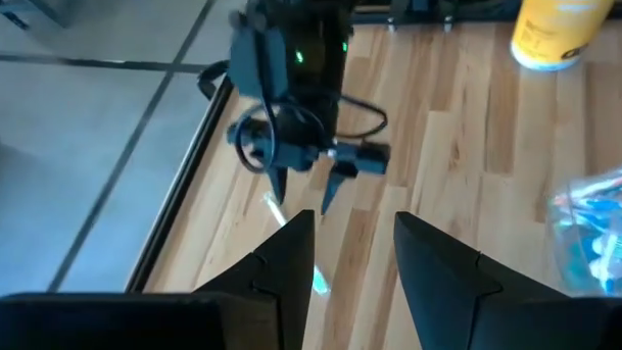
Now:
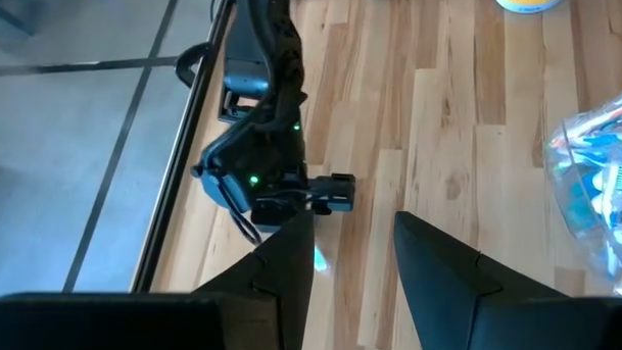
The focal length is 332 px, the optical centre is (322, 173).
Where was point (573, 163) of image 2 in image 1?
[574, 223]
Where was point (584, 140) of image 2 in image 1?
[587, 202]
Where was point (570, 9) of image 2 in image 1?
[584, 72]
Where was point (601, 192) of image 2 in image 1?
[599, 256]
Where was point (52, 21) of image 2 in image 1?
[87, 18]
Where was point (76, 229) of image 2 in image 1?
[75, 220]
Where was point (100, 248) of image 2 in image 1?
[96, 242]
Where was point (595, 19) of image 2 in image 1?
[608, 86]
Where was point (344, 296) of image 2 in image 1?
[334, 326]
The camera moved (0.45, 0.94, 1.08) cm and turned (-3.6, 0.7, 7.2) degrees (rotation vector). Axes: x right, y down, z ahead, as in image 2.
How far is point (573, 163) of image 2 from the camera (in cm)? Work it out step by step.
Same point in image 1: (574, 223)
Lens distortion: small
With the camera's turn undone = (574, 223) rotated by (3.6, -0.7, -7.2) degrees = (569, 170)
Disparity in y = 170 - 163 = 7 px, too small to triangulate
Depth ~ 36.9 cm
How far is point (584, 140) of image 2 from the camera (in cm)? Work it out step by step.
Same point in image 1: (587, 202)
Lens distortion: small
With the camera's turn undone = (587, 202) rotated by (3.6, -0.7, -7.2) degrees = (581, 148)
Disparity in y = 148 - 140 = 8 px, too small to triangulate
Depth ~ 34.4 cm
